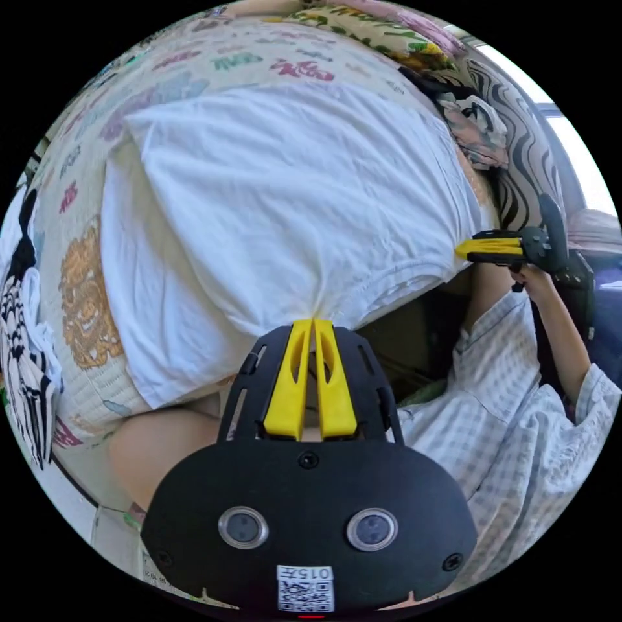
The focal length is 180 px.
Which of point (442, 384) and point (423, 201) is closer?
point (423, 201)

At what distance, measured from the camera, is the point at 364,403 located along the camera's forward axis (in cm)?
6.9

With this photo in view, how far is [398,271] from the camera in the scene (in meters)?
0.262

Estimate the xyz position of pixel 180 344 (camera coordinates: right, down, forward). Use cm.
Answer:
(-15.2, 3.1, 17.2)

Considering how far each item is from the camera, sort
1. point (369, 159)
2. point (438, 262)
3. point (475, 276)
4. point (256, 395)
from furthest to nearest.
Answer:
1. point (475, 276)
2. point (438, 262)
3. point (369, 159)
4. point (256, 395)

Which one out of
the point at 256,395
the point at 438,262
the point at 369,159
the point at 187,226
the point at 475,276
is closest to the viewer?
the point at 256,395

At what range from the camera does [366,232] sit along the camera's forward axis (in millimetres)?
224

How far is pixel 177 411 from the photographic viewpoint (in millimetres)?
207

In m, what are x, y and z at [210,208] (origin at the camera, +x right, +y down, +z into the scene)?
(-0.112, -0.116, 0.156)

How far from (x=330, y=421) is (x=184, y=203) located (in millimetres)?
233

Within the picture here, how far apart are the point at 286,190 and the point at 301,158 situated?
0.057 metres

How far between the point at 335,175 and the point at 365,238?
0.096 meters

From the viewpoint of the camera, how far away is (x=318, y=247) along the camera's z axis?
20.0cm

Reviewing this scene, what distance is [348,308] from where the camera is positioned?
236mm

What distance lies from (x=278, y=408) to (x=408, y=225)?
0.309 metres

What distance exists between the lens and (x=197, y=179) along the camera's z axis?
139 millimetres

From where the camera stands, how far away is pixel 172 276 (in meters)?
0.160

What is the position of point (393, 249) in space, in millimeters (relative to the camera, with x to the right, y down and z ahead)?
(117, -101, 247)

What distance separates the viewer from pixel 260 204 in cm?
17.3

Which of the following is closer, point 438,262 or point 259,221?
point 259,221

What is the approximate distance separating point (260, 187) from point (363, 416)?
0.227 metres
